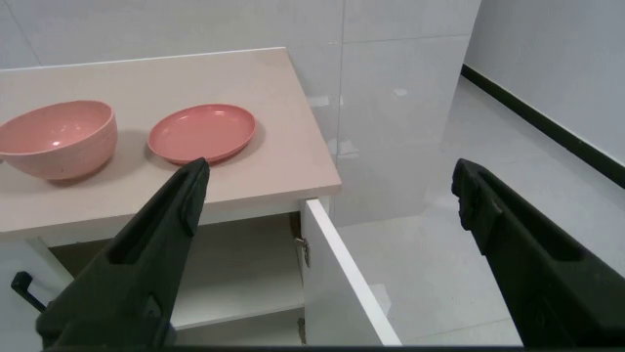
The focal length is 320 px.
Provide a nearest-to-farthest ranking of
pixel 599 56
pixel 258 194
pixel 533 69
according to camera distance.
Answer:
pixel 258 194
pixel 599 56
pixel 533 69

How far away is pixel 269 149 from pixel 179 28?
0.546 metres

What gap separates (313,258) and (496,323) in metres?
0.873

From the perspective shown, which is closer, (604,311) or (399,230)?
(604,311)

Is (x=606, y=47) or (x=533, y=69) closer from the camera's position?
(x=606, y=47)

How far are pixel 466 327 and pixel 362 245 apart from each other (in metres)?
0.436

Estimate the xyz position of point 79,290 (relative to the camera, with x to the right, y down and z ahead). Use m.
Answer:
(-0.048, 0.024, 0.066)

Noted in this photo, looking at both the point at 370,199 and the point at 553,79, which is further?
the point at 553,79

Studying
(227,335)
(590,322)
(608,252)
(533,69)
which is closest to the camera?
(590,322)

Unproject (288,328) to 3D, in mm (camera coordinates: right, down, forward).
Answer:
(-61, 437, 905)

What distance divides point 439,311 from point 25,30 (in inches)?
55.13

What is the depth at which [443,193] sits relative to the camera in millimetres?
1461

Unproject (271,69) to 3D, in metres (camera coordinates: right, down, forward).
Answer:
(-0.089, -0.246, 0.750)

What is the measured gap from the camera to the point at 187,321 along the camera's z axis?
0.655m

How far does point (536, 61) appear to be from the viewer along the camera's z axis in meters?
1.715

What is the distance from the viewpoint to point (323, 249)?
0.405 m

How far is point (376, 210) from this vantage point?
4.585 ft

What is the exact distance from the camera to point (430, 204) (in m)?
1.408

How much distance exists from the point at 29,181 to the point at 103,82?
356 millimetres

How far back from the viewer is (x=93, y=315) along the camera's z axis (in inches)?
2.38

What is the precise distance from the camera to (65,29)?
30.74 inches

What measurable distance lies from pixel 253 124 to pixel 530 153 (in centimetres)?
168.4

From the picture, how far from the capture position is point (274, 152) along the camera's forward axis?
487mm
